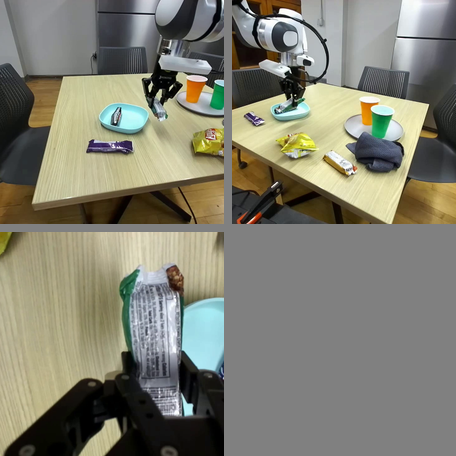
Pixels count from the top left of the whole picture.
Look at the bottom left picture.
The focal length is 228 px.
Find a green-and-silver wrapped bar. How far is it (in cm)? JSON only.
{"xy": [155, 316], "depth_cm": 14.0}
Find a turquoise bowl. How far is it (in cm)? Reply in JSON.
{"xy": [210, 325], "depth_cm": 26.6}
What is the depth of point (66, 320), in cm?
24.4
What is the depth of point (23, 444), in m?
0.082
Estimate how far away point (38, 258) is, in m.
0.220
